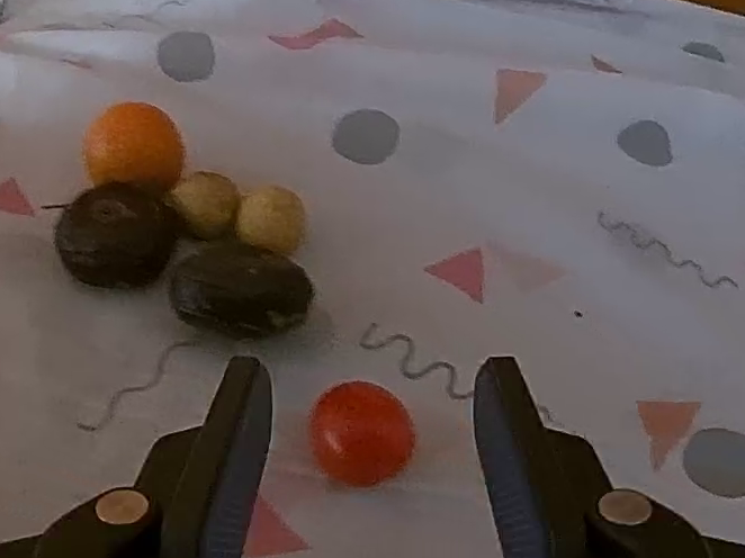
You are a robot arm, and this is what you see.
Q: Depth of the small red tomato at pixel (365, 432) from the viewer?
Options: 17.7 cm | 30.8 cm | 53.9 cm | 10.1 cm
A: 17.7 cm
Q: How wide does the hand have to open to take the small red tomato at pixel (365, 432)?
Options: 3.0 cm | 1.7 cm | 1.0 cm | 5.1 cm
A: 3.0 cm
Q: Quick one: depth of the orange at pixel (134, 145)?
Options: 24.6 cm | 69.6 cm | 34.8 cm | 49.2 cm
A: 24.6 cm
